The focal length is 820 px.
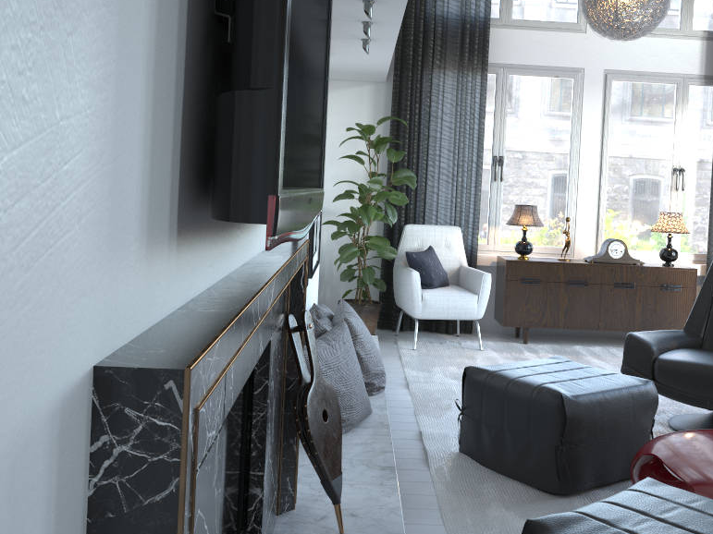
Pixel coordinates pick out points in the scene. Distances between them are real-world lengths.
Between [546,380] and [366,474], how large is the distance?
33.6 inches

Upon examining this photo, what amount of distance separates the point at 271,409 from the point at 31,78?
1.53 m

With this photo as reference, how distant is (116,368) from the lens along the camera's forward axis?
0.70 m

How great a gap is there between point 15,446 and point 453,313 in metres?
5.10

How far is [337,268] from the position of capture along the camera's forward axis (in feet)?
20.8

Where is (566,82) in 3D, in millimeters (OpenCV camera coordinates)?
(1631, -1431, 6218)

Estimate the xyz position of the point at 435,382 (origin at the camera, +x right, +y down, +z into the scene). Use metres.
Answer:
(0.44, 0.64, 4.61)

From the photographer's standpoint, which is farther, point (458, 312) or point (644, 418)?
point (458, 312)

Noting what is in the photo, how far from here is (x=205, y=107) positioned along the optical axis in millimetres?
1108

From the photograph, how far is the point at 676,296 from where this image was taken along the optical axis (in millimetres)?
5862

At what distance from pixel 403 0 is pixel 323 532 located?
2218 millimetres

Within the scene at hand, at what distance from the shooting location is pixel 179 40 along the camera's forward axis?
93 centimetres

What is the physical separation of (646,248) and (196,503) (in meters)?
5.87

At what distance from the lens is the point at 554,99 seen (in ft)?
20.5

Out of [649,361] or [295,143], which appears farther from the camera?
[649,361]

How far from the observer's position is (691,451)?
261cm

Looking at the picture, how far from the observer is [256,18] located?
0.94 m

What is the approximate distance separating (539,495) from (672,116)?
13.9 feet

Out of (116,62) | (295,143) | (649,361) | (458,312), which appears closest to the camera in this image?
(116,62)

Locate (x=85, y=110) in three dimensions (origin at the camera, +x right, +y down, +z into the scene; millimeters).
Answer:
(-207, -120, 628)

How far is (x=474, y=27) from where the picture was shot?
19.8 ft

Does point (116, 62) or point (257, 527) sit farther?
point (257, 527)

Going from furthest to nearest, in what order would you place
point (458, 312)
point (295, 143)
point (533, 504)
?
point (458, 312), point (533, 504), point (295, 143)
